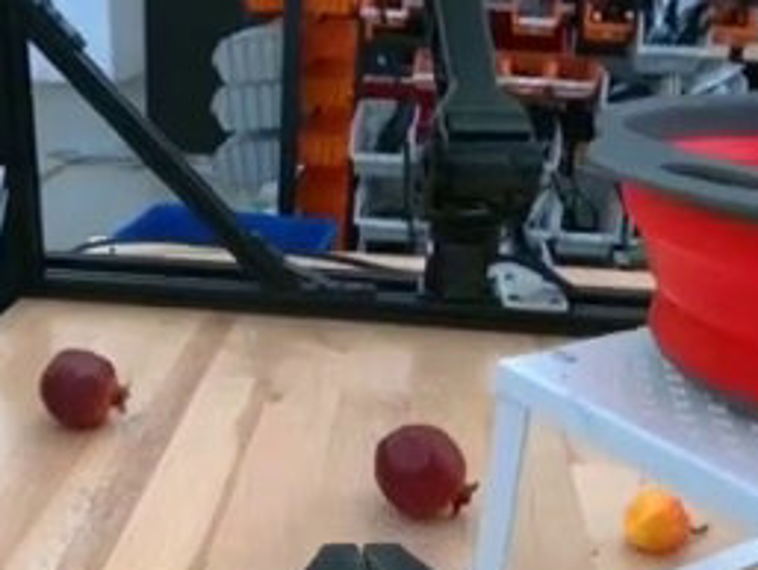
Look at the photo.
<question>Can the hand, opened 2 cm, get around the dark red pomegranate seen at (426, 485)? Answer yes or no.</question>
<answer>no</answer>
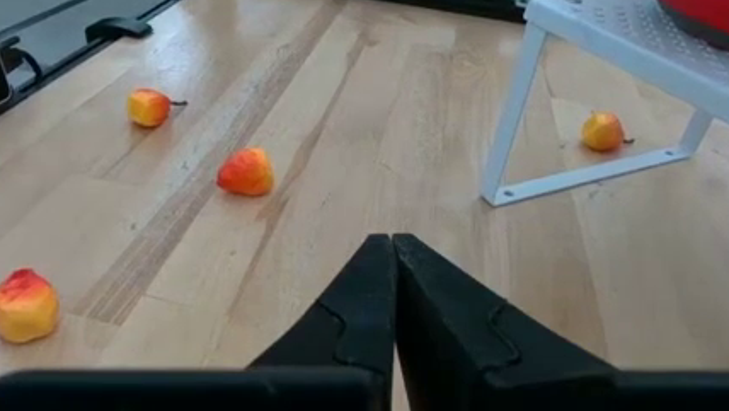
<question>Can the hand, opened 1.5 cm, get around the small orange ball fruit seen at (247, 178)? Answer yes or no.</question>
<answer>no</answer>
